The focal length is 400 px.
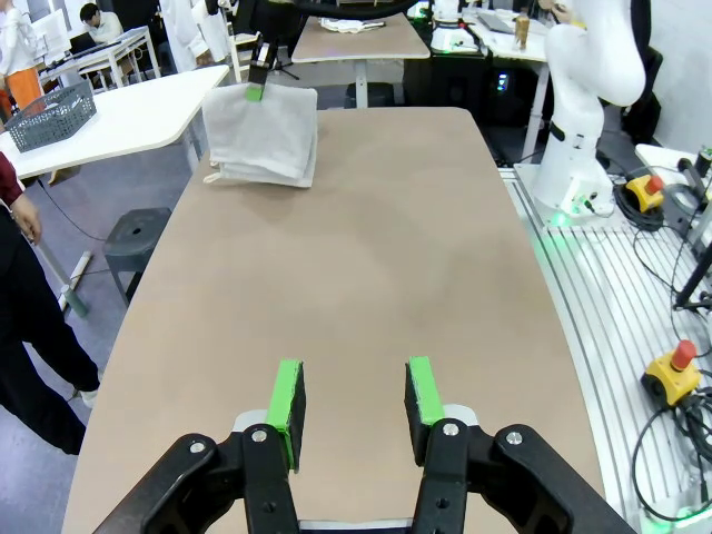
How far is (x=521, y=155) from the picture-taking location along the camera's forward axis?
2400 mm

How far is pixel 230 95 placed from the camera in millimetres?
579

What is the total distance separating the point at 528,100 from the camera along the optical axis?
250.7 centimetres

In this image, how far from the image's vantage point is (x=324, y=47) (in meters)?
1.634

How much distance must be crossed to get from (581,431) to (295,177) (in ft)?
1.830

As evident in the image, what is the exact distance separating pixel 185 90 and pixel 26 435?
154.7 cm

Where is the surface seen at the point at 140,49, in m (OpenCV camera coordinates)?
(-2.272, -2.380, 3.401)

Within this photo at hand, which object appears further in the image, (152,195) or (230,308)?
(152,195)

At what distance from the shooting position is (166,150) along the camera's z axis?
2642 millimetres

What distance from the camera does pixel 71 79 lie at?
285.9 cm

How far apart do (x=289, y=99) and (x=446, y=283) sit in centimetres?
36.8

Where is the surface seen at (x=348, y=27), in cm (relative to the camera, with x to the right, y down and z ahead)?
(-3.2, -127.4, 182.4)

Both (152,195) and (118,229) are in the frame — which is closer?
(118,229)

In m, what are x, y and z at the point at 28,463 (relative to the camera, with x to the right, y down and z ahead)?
(-1.342, 0.779, 1.128)

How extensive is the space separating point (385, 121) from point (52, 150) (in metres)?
1.052

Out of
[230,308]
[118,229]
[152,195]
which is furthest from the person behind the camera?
[152,195]

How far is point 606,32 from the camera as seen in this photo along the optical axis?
48.3 centimetres

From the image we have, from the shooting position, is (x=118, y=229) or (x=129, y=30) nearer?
(x=118, y=229)

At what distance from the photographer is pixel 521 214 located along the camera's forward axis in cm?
83.5

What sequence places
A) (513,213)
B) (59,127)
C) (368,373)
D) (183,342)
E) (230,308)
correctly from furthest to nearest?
(59,127) > (513,213) > (230,308) > (183,342) > (368,373)

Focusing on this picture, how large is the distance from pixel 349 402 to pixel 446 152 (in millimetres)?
535

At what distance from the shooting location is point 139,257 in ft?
4.315

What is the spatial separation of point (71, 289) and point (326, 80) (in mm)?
2623
